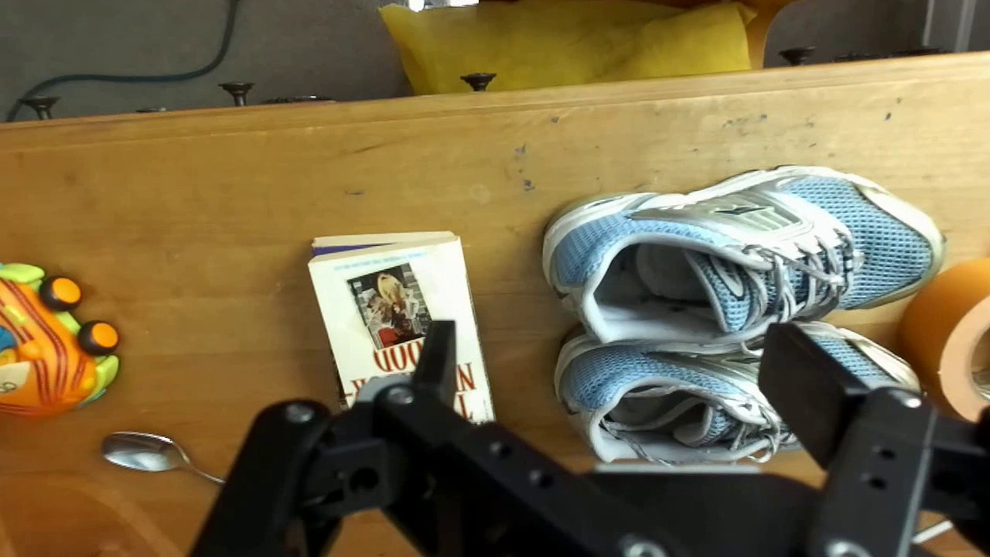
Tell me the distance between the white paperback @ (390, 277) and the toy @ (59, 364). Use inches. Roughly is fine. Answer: 10 in
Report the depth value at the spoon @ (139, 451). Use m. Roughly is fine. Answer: 0.49 m
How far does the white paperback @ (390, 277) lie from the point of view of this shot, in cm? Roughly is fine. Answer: 40 cm
